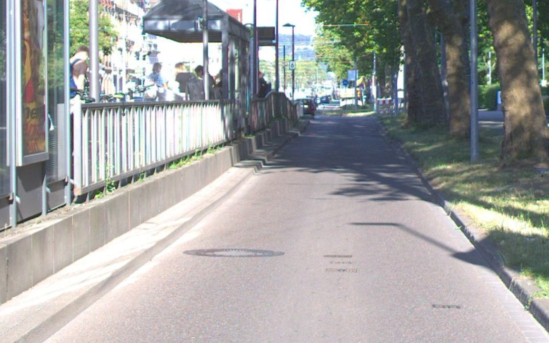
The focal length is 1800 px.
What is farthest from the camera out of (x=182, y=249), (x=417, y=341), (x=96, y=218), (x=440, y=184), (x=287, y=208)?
(x=440, y=184)

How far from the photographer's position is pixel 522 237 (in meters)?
19.1

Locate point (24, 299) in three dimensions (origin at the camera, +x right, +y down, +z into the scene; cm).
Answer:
(-176, 89, 1286)

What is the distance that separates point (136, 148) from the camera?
66.1 ft

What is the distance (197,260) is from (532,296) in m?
3.88

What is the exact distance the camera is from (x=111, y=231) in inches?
680

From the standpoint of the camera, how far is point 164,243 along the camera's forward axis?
58.8 ft

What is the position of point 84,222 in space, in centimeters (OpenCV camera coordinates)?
(-161, 43, 1539)

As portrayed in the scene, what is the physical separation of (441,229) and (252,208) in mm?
4575

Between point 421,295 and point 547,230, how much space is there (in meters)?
5.87

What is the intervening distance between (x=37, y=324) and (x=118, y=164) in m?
7.24

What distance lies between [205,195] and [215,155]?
3.22 metres

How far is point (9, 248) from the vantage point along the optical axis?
1261cm

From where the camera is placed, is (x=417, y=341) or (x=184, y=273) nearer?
(x=417, y=341)

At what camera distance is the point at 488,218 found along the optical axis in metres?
22.5

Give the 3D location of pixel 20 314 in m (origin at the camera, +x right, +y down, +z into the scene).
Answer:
(-1.66, 0.93, 11.91)

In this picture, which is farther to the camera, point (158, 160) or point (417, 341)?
point (158, 160)

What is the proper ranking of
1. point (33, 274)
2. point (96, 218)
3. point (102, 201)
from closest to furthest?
point (33, 274), point (96, 218), point (102, 201)

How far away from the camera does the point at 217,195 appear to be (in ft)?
87.0

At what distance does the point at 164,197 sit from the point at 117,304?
7.92m

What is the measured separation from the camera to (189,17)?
1525 inches

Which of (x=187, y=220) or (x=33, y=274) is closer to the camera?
(x=33, y=274)

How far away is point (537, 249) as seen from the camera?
17.2 metres
